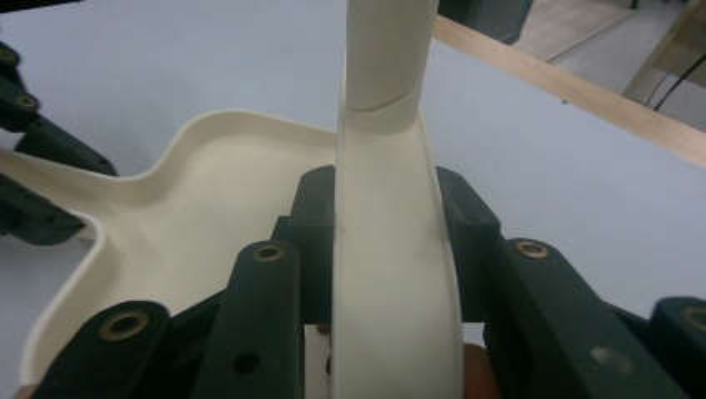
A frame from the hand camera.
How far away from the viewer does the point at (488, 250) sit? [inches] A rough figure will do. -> The depth is 3 in.
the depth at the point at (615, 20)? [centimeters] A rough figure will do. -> I'd say 234 cm.
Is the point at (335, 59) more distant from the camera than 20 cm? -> Yes
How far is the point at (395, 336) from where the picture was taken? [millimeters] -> I'd estimate 68 mm.
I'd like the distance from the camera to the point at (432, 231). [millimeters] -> I'd estimate 82 mm.
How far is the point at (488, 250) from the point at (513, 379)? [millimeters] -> I get 26 mm.
